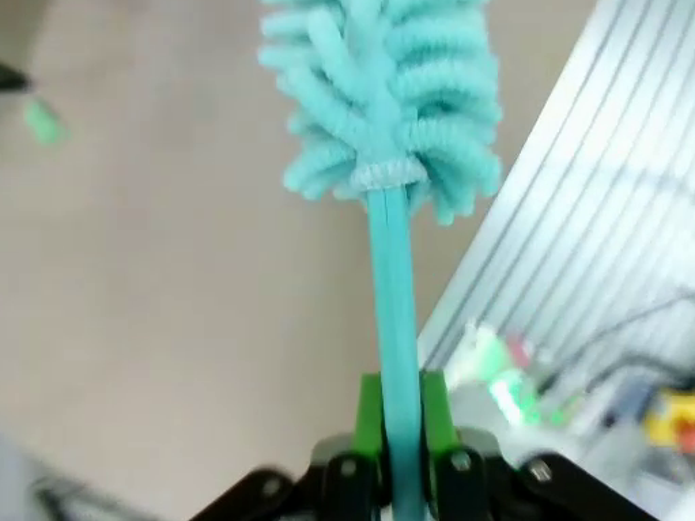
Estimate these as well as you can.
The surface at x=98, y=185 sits 37.3 cm from the camera.
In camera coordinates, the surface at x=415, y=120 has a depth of 10.9 cm.
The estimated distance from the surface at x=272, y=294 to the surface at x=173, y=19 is 23.5 cm.
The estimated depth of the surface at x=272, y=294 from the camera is 40.1 cm.
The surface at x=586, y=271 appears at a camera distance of 54.0 cm.
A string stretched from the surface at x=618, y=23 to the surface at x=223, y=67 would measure 43.6 cm.
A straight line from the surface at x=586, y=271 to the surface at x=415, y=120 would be 51.0 cm long.
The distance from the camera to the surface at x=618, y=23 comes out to 45.9 cm.
